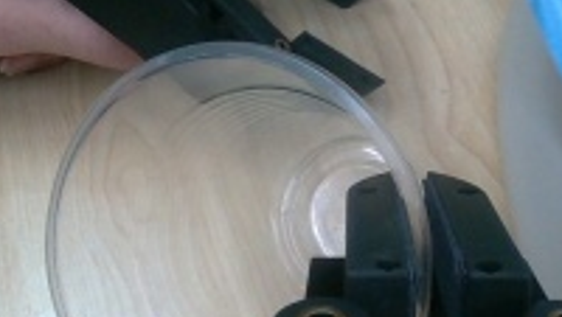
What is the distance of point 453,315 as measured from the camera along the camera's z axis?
3.06 inches

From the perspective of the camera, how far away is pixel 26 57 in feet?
0.776

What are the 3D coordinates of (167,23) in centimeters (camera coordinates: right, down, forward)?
(-3.2, -3.9, 18.4)

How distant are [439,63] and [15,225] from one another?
6.84 inches

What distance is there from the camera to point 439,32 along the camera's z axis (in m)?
0.261

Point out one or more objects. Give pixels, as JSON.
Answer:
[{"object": "cup", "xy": [206, 211]}]

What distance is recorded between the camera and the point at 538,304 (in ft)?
0.239

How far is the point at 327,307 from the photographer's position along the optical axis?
0.074 m

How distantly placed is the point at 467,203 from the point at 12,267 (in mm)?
174

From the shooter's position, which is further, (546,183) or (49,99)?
(49,99)

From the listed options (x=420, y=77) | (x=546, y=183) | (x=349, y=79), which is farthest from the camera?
(x=420, y=77)

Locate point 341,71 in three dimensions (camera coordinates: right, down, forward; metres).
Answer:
(0.022, -0.030, 0.215)

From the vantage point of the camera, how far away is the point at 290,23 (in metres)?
0.267

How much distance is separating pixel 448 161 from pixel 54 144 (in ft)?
0.489

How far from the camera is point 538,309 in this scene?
0.234 ft

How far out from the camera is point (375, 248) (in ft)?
0.276

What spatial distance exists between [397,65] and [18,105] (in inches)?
5.94
